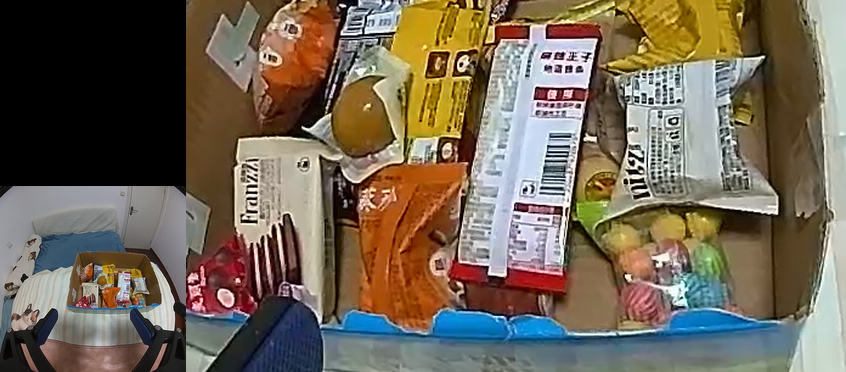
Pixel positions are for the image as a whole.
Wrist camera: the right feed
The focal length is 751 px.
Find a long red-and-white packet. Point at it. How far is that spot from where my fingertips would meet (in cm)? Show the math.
Where the fingertips would meet: pixel (632, 298), depth ≈ 12.9 cm
Long red-and-white packet: pixel (529, 158), depth ≈ 39.8 cm
Forward = object depth - fingertip depth = 39.8 - 12.9 = 26.9 cm
Right of the fingertips ≈ -5.3 cm
Down from the fingertips ≈ -0.1 cm
Total distance = sqrt(forward^2 + right^2 + down^2) = sqrt(26.9^2 + (-5.3)^2 + (-0.1)^2) = 27.4 cm
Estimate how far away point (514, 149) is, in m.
0.402
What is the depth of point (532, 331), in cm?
27.6
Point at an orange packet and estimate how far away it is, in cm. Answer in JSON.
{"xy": [407, 236], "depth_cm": 38.2}
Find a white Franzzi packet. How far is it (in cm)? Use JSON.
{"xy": [286, 206], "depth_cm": 39.0}
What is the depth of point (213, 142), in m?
0.423
